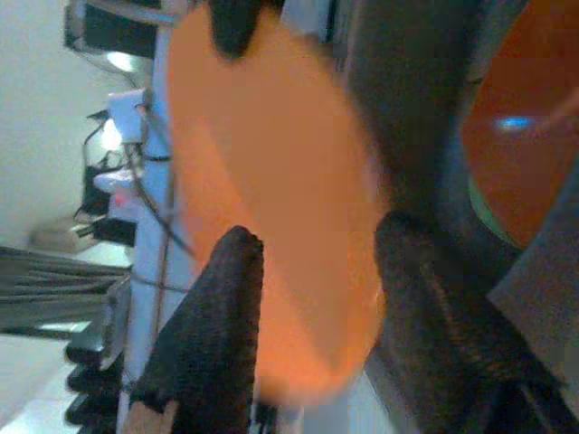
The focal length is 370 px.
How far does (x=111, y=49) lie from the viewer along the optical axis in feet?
1.783

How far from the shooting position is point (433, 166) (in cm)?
44.1

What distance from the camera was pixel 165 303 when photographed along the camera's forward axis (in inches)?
21.33

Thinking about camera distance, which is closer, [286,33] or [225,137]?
[286,33]

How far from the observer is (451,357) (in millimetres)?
63

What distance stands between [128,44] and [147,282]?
1.172ft

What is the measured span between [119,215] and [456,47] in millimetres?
518

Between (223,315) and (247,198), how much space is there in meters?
0.142

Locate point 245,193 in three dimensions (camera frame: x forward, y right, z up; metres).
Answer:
(0.207, -0.026, 0.015)

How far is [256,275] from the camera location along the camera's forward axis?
0.279 feet

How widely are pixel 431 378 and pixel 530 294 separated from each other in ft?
0.217

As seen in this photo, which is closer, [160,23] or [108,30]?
[160,23]

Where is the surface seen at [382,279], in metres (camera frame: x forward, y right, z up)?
(0.096, 0.024, -0.016)

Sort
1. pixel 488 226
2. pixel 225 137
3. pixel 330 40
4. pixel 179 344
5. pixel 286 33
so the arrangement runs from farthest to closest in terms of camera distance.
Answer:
pixel 330 40 > pixel 488 226 > pixel 225 137 > pixel 286 33 > pixel 179 344

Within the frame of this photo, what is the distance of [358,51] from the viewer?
42.6 centimetres

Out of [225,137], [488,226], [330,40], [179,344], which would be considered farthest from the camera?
[330,40]

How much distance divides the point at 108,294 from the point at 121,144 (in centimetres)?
20.1

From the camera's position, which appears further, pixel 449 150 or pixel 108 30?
pixel 108 30

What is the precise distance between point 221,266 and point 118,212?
54.2 centimetres

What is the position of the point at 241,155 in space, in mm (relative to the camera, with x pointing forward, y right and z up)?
(201, -28, 36)

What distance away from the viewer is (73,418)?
627 mm

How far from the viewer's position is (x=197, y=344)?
0.206ft

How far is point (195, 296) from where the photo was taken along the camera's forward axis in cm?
7.2
